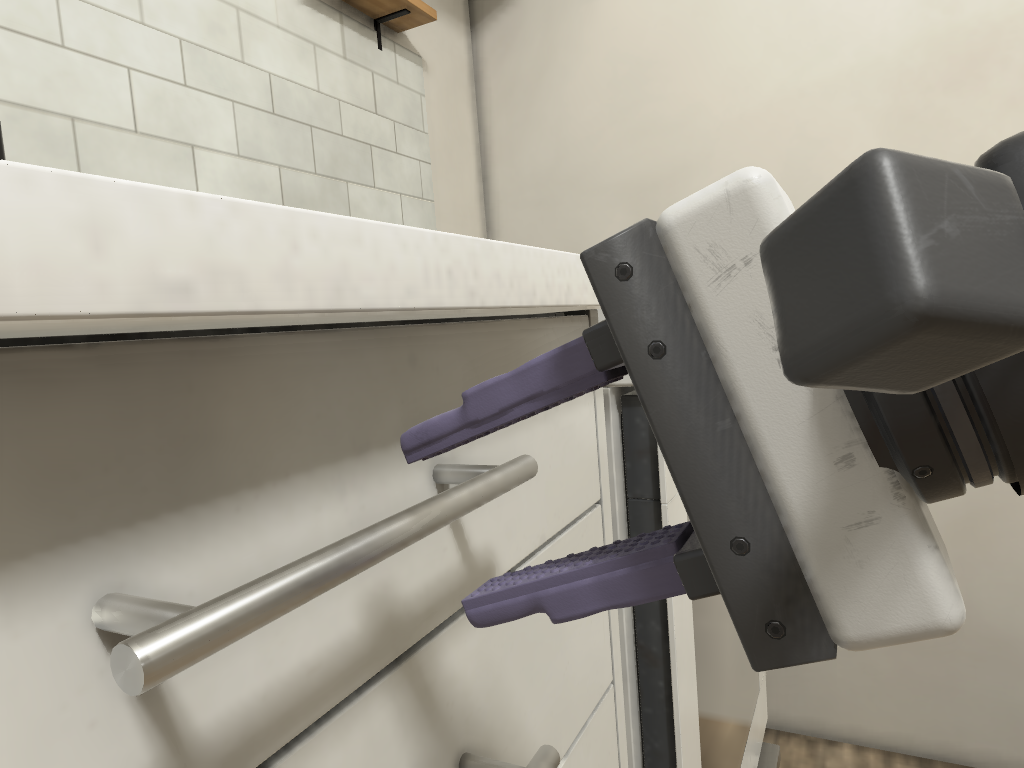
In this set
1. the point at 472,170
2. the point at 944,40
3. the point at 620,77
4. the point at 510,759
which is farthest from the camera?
the point at 472,170

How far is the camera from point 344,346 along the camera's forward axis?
0.27 meters

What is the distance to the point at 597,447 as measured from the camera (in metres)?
0.52

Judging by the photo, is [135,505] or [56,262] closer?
[56,262]

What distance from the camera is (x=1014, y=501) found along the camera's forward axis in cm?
117.0

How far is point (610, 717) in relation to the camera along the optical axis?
0.53 m

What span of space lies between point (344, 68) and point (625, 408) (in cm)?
86.3

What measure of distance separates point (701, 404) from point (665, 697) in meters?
0.54

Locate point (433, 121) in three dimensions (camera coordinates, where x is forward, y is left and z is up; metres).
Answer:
(1.387, 0.161, 0.539)

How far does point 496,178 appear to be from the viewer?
154.6cm

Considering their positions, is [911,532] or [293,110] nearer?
[911,532]

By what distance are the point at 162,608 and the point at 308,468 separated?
0.09 metres

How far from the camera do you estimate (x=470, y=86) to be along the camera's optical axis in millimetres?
1527

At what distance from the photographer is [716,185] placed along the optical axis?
0.505 ft

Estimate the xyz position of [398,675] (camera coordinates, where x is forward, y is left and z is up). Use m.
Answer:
(0.290, 0.049, -0.125)

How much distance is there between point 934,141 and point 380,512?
1270mm

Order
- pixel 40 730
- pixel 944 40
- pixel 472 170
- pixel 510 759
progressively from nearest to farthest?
1. pixel 40 730
2. pixel 510 759
3. pixel 944 40
4. pixel 472 170

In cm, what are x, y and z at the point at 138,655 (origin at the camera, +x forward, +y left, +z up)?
(14.3, 7.9, -5.8)

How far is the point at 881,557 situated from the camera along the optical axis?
145 mm

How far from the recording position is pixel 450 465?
0.32 m

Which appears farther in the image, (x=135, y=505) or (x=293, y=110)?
(x=293, y=110)

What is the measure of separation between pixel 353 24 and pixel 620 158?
1.894 feet

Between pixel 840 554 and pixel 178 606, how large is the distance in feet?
0.51
